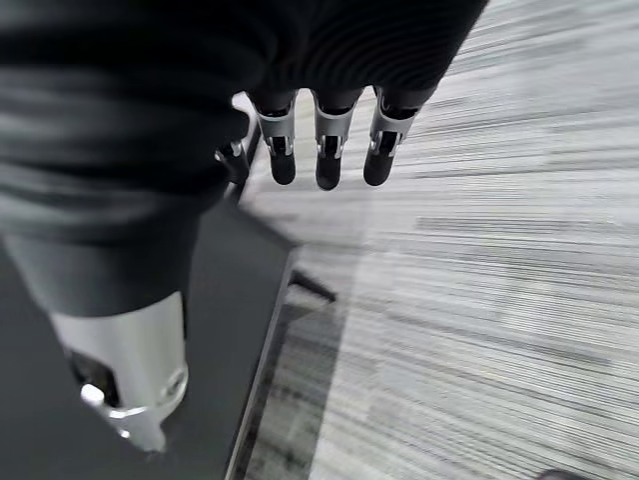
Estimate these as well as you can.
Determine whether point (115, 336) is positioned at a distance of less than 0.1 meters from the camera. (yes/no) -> yes
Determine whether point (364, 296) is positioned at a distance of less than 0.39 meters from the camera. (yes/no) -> no
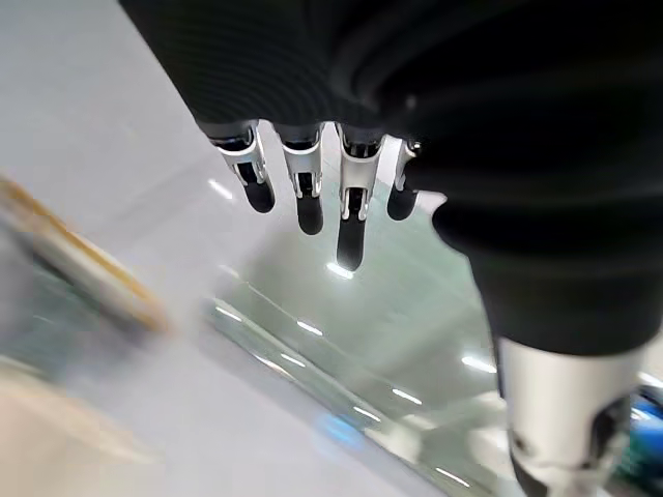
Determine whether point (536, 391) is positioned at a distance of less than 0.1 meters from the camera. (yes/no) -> yes
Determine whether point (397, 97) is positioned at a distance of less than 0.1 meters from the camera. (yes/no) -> yes
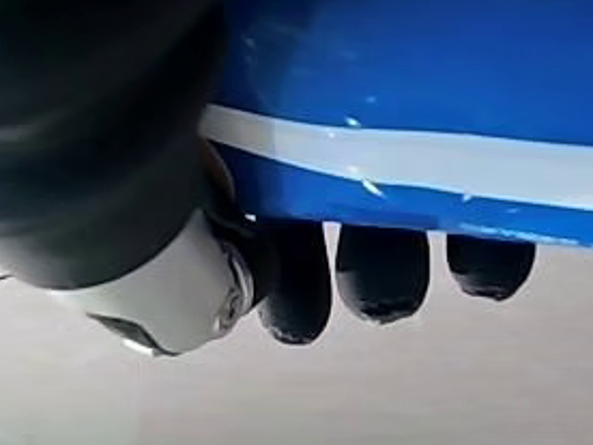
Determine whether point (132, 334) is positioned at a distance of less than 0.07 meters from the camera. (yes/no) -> no
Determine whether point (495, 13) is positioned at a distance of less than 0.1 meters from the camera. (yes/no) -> yes
